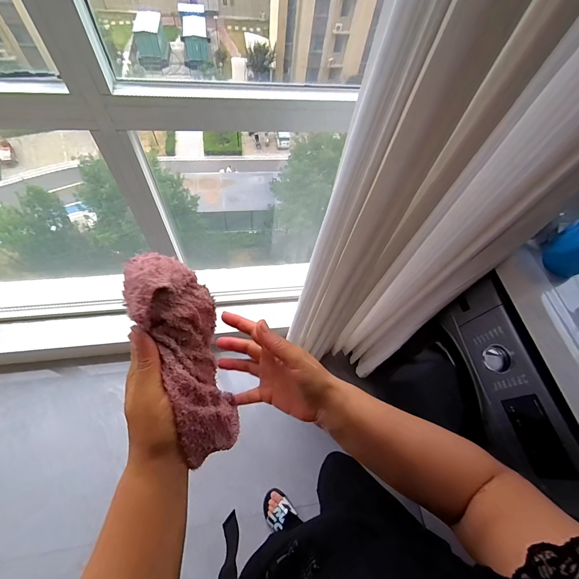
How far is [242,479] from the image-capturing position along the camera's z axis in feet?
3.959

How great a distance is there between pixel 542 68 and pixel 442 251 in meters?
0.514

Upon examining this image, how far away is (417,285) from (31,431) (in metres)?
1.603

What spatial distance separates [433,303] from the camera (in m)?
1.011

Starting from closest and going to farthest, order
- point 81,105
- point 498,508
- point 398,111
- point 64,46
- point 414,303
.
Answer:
point 498,508, point 398,111, point 64,46, point 81,105, point 414,303

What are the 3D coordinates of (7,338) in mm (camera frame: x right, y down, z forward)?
(-1367, 240, 1450)

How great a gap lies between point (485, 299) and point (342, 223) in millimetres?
401

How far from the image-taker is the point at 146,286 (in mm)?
223

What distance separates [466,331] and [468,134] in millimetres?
490

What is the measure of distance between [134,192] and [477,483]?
84.6 centimetres

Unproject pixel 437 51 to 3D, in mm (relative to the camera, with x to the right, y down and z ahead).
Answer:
(170, -275, 345)

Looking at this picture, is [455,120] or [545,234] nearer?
[455,120]

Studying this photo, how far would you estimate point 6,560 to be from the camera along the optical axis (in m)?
1.011

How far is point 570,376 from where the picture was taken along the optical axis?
54.7cm

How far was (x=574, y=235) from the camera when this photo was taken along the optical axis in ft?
1.993

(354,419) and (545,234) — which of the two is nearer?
(354,419)

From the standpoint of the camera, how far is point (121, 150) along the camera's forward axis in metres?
0.645

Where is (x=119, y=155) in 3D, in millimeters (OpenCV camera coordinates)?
(-373, -293, 656)

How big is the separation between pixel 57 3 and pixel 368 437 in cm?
73.5

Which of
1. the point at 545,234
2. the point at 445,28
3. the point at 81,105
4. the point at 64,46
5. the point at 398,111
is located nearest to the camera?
the point at 445,28

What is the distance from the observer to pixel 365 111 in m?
0.388

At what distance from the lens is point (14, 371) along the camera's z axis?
1524mm

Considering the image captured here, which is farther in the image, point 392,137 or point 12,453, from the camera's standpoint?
point 12,453
